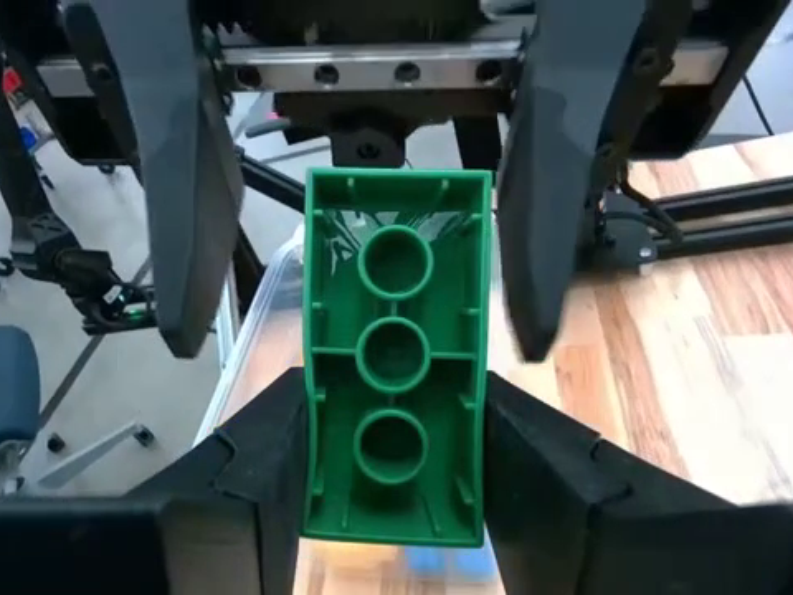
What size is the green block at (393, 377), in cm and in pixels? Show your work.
True size ≈ 6.6 cm
Opposite edges: (390, 541), (399, 171)
Size in the image = sqrt((399 - 390)^2 + (541 - 171)^2) = 370 px
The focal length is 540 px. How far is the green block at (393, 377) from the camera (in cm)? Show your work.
Depth = focal length * true size / size in the image = 540 * 6.6 / 370 = 9.6 cm
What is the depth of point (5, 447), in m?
1.212
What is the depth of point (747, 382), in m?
0.397
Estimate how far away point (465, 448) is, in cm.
9.6
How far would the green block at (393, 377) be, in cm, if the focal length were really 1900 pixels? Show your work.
Depth = focal length * true size / size in the image = 1900 * 6.6 / 370 = 33.9 cm
